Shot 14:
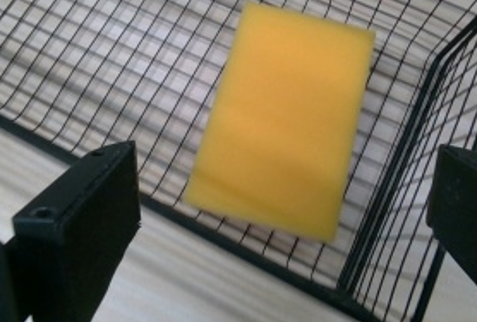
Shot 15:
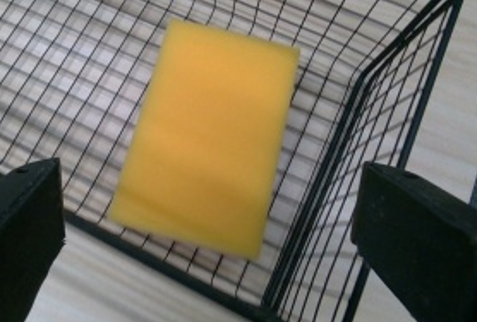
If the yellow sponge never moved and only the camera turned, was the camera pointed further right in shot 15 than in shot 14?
yes
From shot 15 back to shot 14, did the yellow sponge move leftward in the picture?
no
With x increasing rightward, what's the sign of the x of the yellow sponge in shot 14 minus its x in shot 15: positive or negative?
positive
